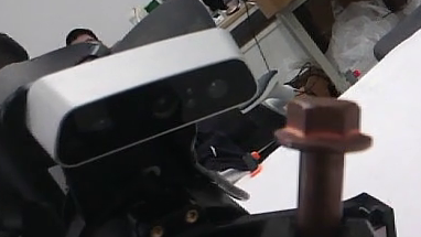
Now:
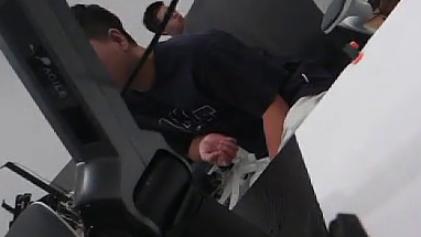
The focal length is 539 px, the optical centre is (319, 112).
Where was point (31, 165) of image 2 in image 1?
out of view
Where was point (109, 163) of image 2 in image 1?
out of view
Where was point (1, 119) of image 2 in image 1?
out of view
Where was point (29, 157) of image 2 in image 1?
out of view
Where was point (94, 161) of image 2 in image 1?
out of view
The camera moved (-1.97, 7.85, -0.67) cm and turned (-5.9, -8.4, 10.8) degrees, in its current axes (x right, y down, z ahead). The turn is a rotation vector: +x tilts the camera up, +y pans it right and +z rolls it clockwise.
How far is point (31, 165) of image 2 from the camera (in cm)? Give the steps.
Match in image 1: out of view, so can't triangulate
Depth ≈ 309.7 cm
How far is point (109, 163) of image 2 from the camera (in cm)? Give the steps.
Match in image 1: out of view, so can't triangulate
Depth ≈ 38.3 cm
